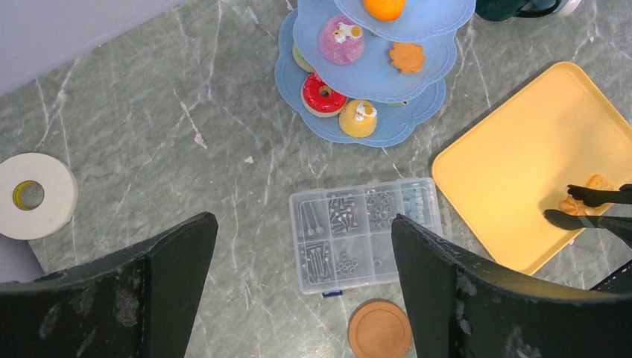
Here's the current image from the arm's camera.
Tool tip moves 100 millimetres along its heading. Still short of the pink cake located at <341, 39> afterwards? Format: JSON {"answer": true}
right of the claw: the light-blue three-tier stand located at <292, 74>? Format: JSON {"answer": false}
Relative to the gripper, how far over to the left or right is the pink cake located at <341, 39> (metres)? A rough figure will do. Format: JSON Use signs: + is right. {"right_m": 0.03}
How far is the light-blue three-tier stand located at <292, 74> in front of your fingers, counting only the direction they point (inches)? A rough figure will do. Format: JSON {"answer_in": 14}
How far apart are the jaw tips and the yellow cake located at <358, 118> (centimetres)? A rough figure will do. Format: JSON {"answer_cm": 32}
